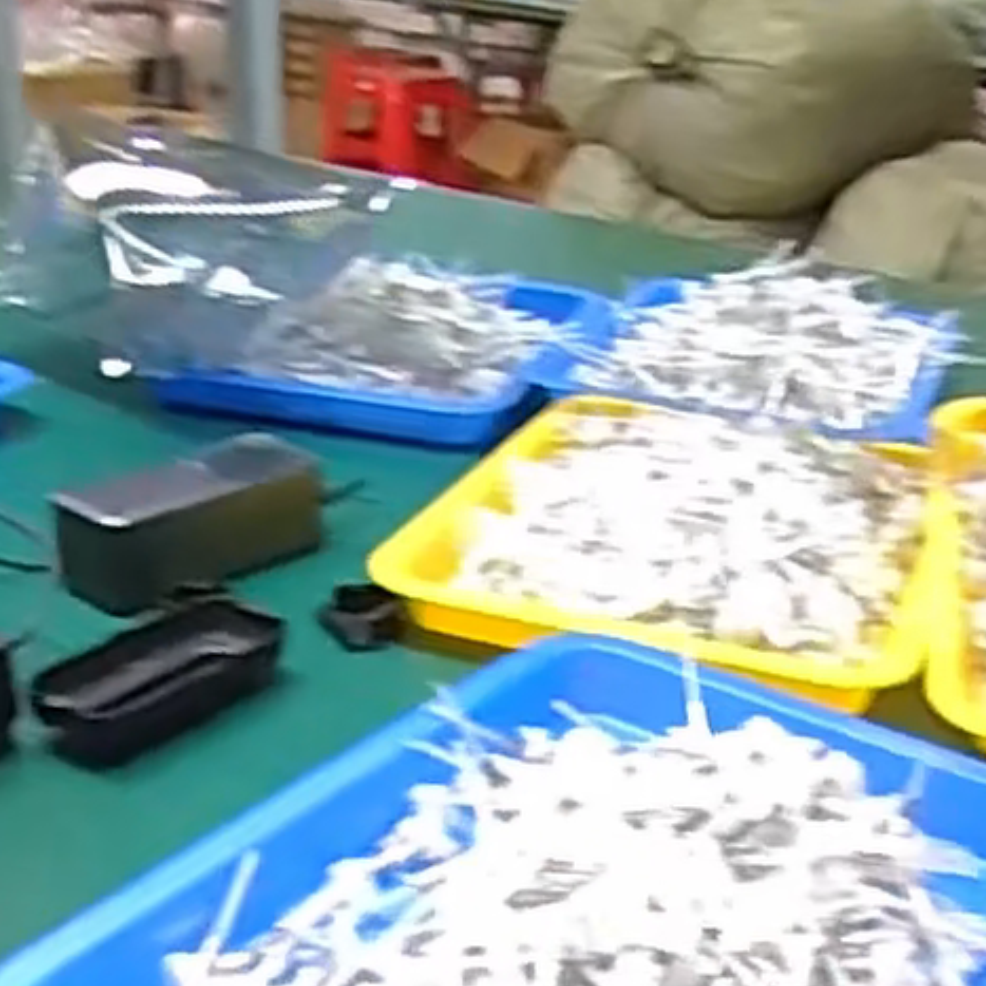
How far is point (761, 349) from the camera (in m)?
1.00
